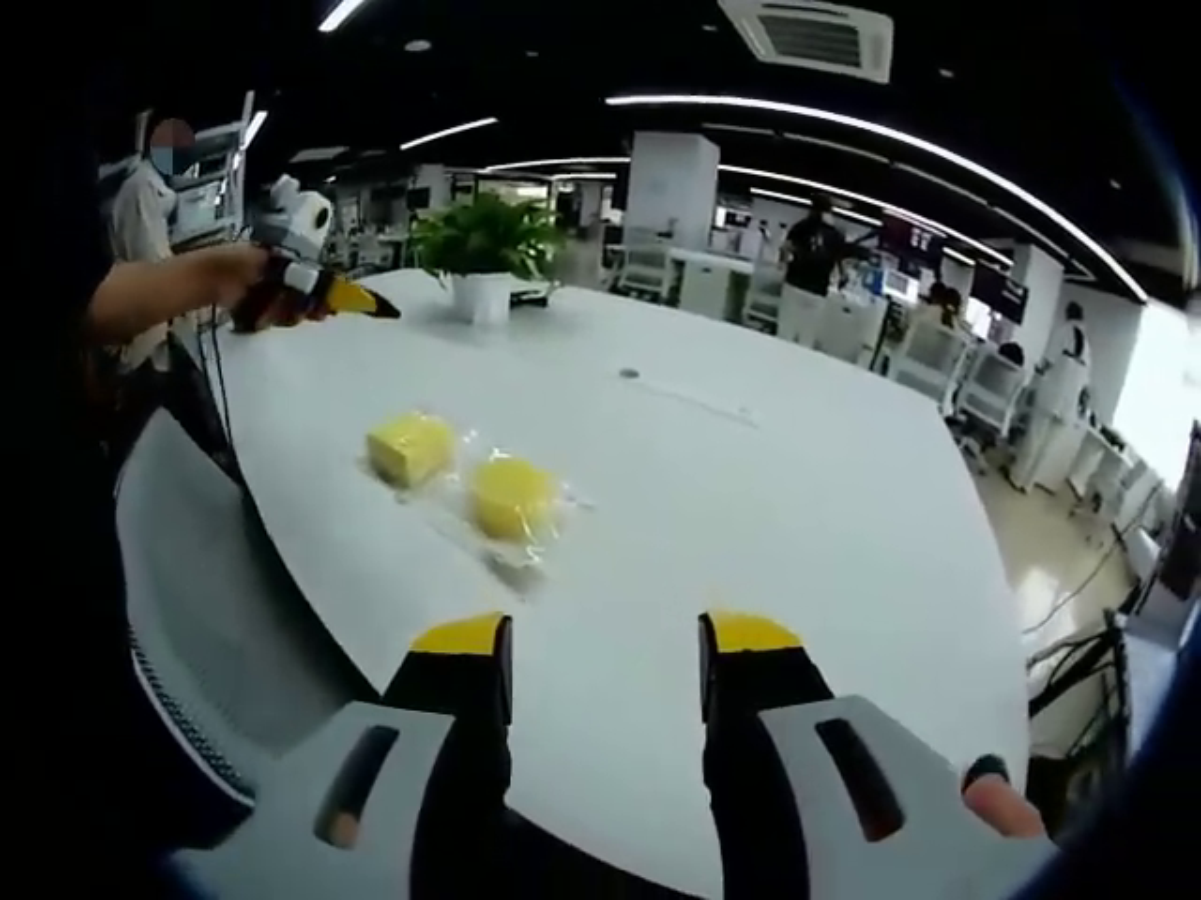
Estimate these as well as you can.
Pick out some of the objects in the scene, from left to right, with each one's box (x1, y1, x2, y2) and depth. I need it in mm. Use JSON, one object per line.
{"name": "gray chair", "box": [357, 232, 396, 272], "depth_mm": 4684}
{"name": "yellow sponge", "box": [368, 412, 454, 488], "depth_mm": 384}
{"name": "computer monitor", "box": [405, 188, 432, 212], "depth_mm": 4449}
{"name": "green potted plant", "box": [411, 191, 561, 322], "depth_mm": 753}
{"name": "yellow sponge", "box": [471, 458, 555, 544], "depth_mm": 338}
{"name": "gray chair", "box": [616, 244, 674, 304], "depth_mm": 3257}
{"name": "white cabinet", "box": [679, 261, 730, 321], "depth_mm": 3022}
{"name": "gray chair", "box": [741, 264, 784, 334], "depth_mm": 2929}
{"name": "computer monitor", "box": [882, 270, 920, 306], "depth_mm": 2399}
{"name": "gray chair", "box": [889, 315, 972, 414], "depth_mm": 1732}

